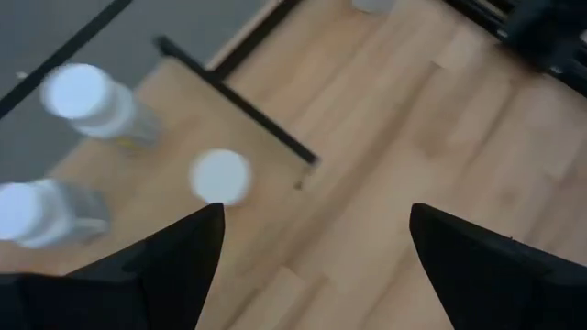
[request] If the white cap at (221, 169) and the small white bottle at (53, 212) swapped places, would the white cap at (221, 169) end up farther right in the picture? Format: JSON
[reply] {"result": "no"}
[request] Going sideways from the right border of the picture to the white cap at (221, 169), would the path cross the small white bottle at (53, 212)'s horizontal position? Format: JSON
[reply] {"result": "no"}
